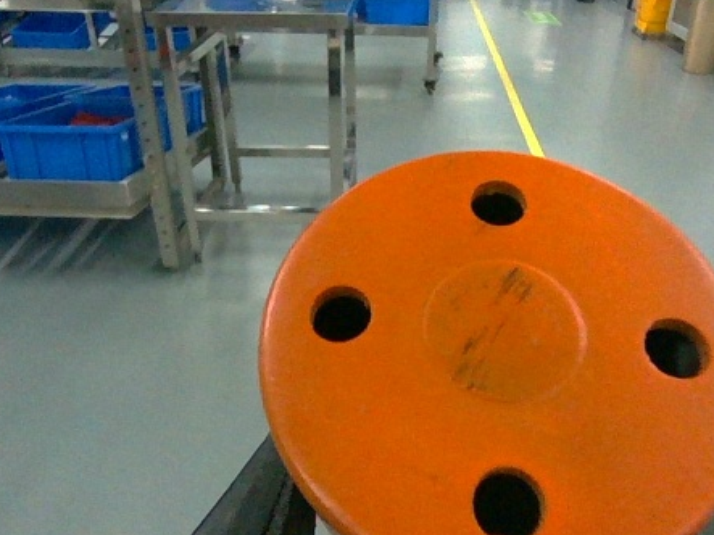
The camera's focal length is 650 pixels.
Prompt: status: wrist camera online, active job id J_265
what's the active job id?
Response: J_265

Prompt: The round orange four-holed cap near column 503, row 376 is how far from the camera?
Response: It's roughly 6.4 centimetres from the lens.

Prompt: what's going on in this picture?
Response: a round orange object with four holes is close to the camera, with a grey floor, metal racks and blue bins behind it.

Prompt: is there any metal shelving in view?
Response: yes, there is

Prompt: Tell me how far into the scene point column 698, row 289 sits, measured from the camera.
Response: It's 6.4 centimetres away.

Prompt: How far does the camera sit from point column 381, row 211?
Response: Maybe 6.8 centimetres.

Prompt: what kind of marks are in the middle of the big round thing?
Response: dark scuffs or smudges

